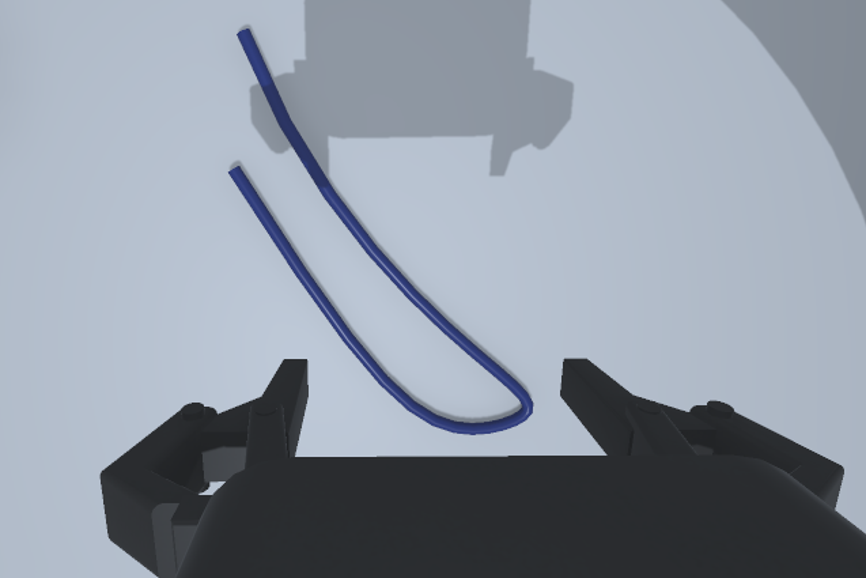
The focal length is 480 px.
Input: Does the hand have to go higher or lower in its camera image to point at pixel column 286, row 161?
Output: up
Input: How far ahead, along the approach direction, is pixel column 783, row 299 from the gripper fingers (cm)? Just the number.
Output: 11.1
Input: Sideways distance, fingertips to pixel column 783, row 299 (cm)?
Output: 19.6 right
Input: What left-right shift would put the TCP in line with pixel column 286, row 161 (cm)?
Output: 5.5 left
Input: how much do we translate the arm in the plane at right angles to the fingers to target pixel column 128, row 420
Measure in cm.
Output: 13.9 left, 7.4 down
Input: How far to go forward till I'm level with pixel column 128, row 420 (cm)? Just the number.
Output: 9.9
